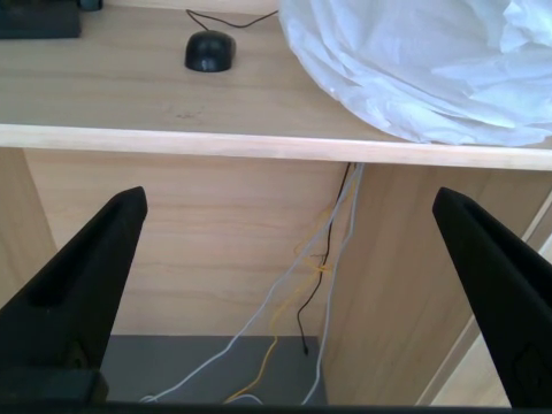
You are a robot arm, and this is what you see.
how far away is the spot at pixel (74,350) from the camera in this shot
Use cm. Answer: Approximately 7.5cm.
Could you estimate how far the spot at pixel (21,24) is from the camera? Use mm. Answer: Approximately 449mm.
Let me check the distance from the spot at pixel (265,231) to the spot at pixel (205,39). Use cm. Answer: Approximately 54.5cm.
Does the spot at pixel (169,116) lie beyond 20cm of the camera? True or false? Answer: True.
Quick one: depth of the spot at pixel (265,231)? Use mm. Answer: Approximately 885mm.
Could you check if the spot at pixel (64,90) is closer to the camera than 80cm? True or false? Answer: True.
